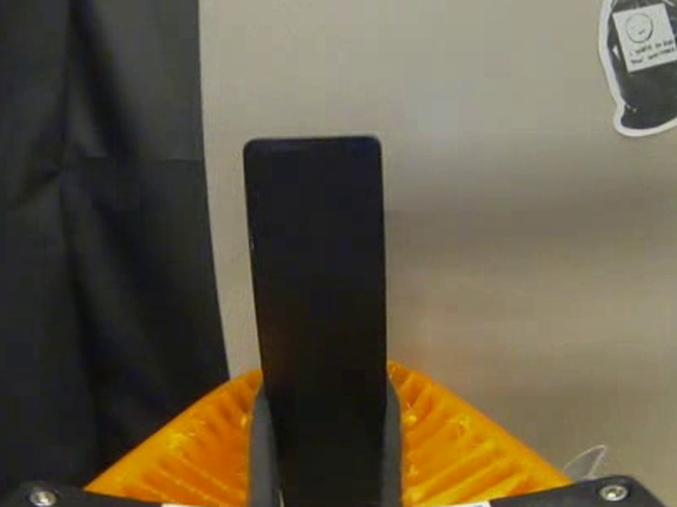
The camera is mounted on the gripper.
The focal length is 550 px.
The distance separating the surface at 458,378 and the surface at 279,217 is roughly 3.5 in.
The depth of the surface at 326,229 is 4.4 in.
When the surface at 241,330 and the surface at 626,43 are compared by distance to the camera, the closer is the surface at 626,43.
